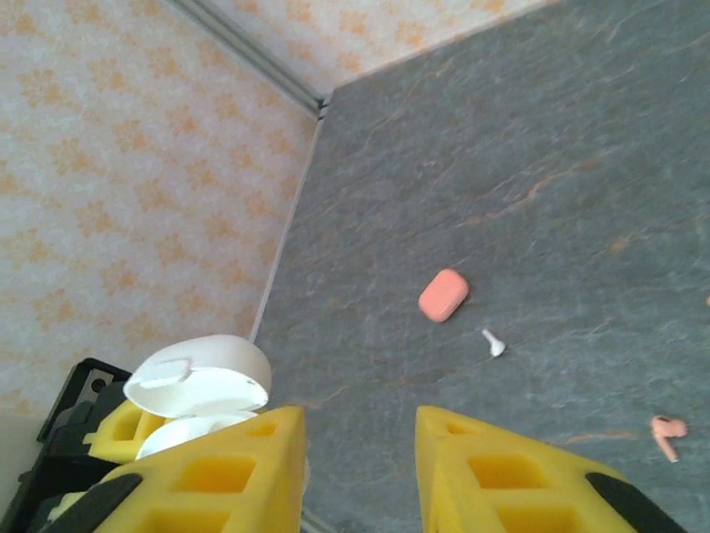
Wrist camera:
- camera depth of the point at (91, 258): 26 in.
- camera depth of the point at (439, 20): 26 in.
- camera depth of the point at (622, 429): 14 in.
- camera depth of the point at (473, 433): 3 in.
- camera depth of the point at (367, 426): 21 in.
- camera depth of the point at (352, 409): 22 in.
